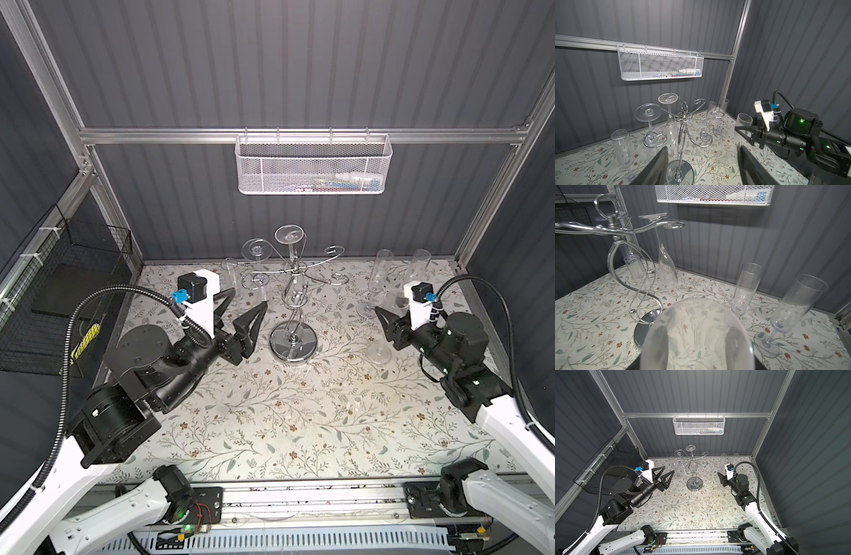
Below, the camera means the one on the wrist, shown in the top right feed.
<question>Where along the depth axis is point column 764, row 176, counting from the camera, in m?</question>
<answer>0.061 metres.</answer>
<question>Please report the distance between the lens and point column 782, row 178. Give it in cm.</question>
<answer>53.1 centimetres.</answer>
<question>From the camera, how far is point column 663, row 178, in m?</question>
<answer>0.084 metres.</answer>
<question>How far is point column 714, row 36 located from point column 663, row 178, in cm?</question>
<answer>77.4 centimetres.</answer>
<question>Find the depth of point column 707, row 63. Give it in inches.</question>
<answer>30.7 inches.</answer>
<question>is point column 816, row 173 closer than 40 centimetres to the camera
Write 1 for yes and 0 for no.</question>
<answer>0</answer>
